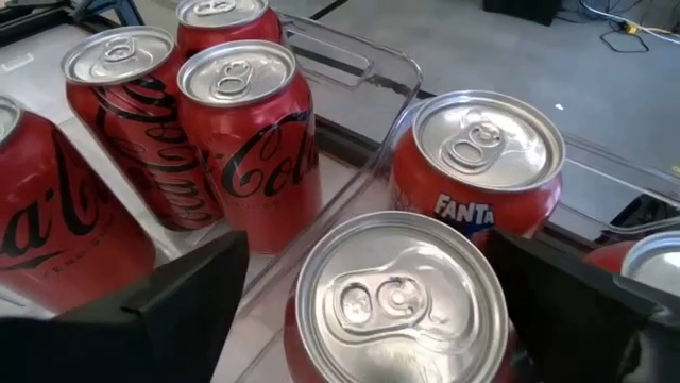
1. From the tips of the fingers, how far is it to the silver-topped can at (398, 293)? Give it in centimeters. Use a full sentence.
Right now, the silver-topped can at (398, 293) is 1.7 cm from the gripper tips.
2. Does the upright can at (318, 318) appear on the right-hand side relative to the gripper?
No
